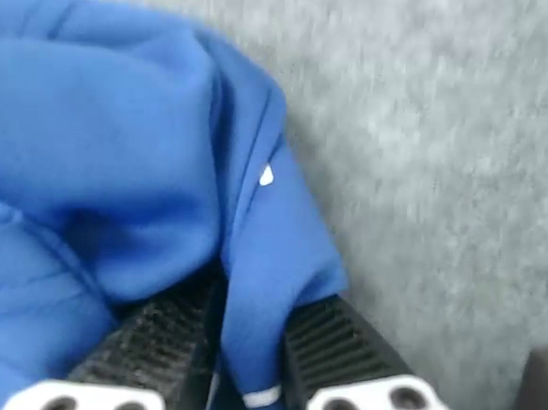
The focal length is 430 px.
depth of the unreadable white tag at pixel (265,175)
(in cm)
10.7
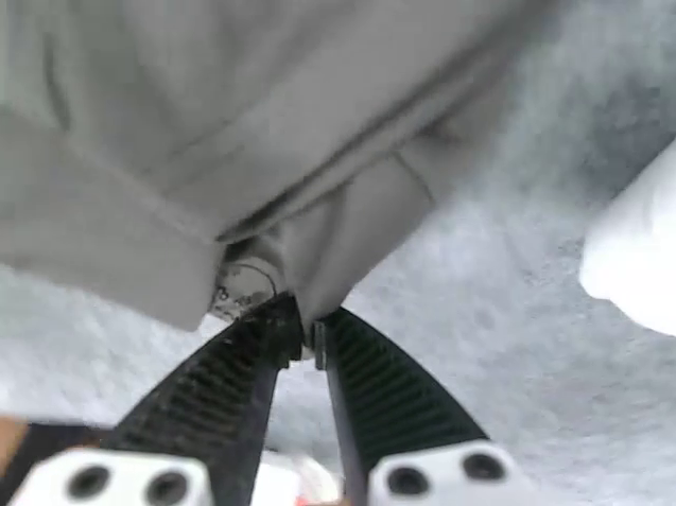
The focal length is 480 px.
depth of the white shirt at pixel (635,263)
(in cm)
12.0
